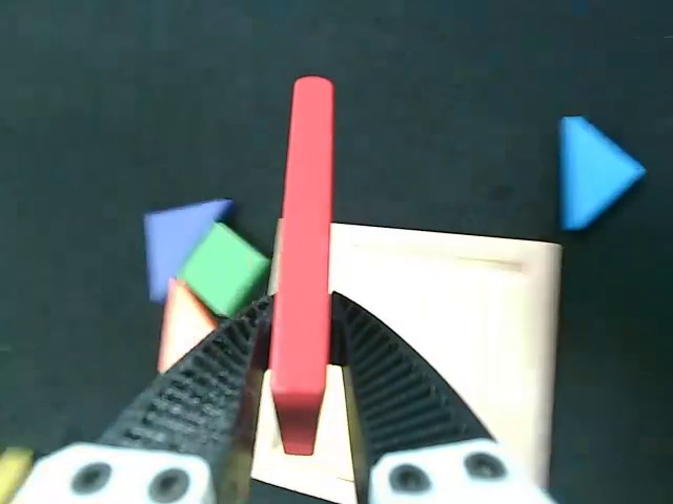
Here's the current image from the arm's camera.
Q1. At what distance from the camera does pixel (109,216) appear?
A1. 11.5 inches

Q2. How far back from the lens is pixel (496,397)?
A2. 7.8 inches

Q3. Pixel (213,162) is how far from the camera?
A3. 10.8 inches

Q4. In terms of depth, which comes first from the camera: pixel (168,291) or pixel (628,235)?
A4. pixel (628,235)

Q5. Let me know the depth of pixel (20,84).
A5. 13.3 inches

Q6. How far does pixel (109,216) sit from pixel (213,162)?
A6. 3.0 inches

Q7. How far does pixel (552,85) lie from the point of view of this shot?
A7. 8.5 inches

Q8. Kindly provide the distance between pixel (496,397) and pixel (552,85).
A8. 5.5 inches

